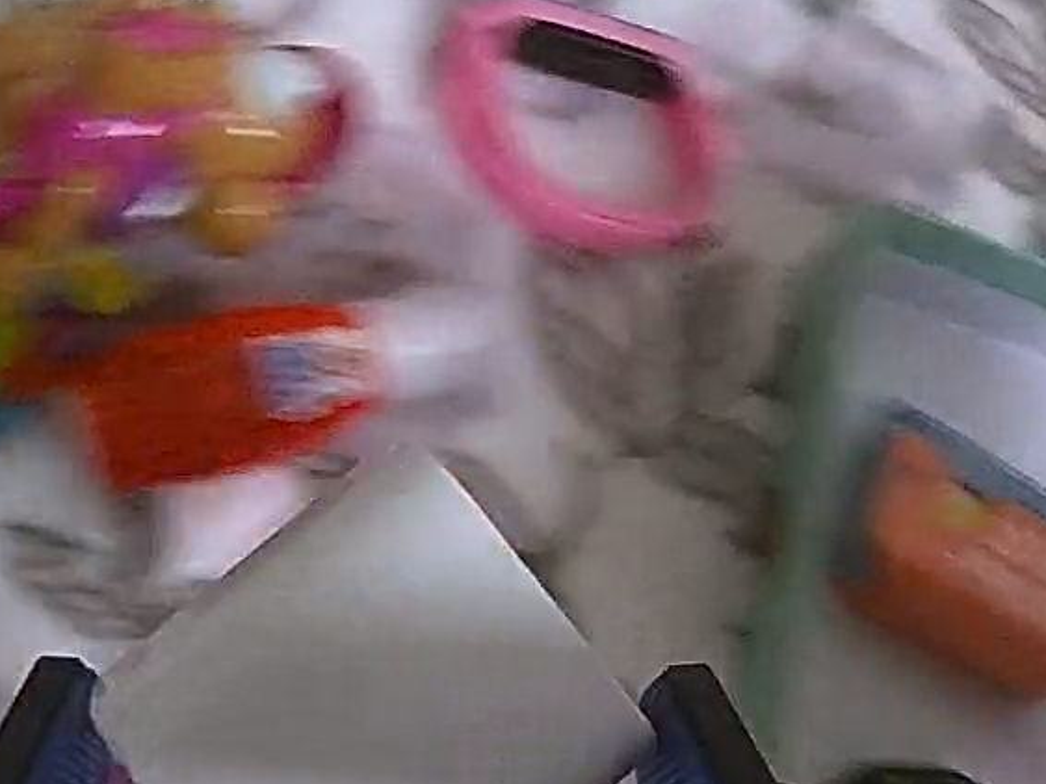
If the white plug adapter and the orange glue bottle located at <231, 383> were towed in a line straight toward the camera, would the white plug adapter be in front?
yes
Going from the bottom of the image toward the top, which do you get to later: the white plug adapter or the orange glue bottle located at <231, 383>?
the orange glue bottle
After exchanging the positions of the white plug adapter and the orange glue bottle located at <231, 383>, would the camera see the orange glue bottle located at <231, 383> as the more distant of the two?
no
Which is safer from a crop that removes the top part of the photo, the orange glue bottle located at <231, 383> or the white plug adapter?
the white plug adapter
